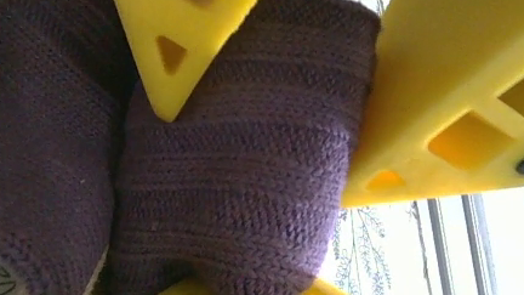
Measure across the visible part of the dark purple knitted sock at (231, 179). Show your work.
True span ≈ 4.0 cm
Edge pixels: (124, 151), (337, 207)
Span in pixels = √((337 - 124)² + (207 - 151)²) = 220 px
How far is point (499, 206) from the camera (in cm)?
23.7
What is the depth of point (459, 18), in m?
0.08
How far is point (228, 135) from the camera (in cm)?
7.6
